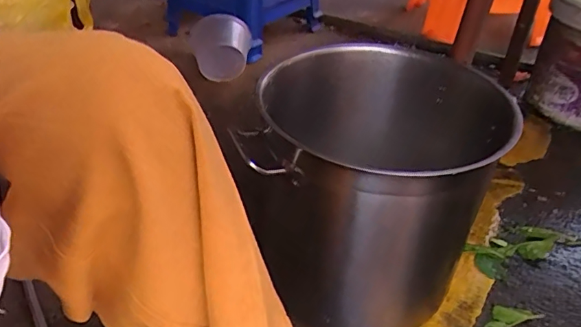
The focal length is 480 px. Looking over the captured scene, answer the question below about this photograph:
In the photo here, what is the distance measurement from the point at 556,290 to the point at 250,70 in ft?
2.711

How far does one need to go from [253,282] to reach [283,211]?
22.2cm

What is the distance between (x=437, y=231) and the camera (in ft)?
1.931

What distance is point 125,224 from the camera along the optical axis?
0.315 m

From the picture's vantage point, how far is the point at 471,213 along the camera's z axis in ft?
2.108

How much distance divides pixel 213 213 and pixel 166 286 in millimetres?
62

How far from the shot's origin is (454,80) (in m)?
0.683

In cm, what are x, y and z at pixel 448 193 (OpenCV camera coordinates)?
(17.0, 3.2, 52.7)

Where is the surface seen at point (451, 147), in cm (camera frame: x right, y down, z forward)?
(25.3, -2.5, 77.0)

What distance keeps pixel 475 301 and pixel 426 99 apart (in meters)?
0.309

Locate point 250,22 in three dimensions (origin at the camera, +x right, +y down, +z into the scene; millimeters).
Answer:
(-105, -366, 1239)

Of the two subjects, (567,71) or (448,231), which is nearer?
(448,231)

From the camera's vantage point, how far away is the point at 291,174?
0.550 metres

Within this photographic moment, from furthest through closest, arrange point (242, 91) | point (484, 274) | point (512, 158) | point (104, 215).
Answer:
point (242, 91) → point (512, 158) → point (484, 274) → point (104, 215)

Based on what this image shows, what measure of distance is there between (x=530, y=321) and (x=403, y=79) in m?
0.391

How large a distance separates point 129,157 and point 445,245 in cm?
46.5

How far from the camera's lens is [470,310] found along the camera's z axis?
0.716m

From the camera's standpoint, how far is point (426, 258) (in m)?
0.616

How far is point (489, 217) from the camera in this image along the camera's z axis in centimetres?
87.8

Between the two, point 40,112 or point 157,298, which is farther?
point 157,298

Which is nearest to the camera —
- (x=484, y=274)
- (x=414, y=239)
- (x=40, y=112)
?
(x=40, y=112)

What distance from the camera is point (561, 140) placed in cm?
109.8

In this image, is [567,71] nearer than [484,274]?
No
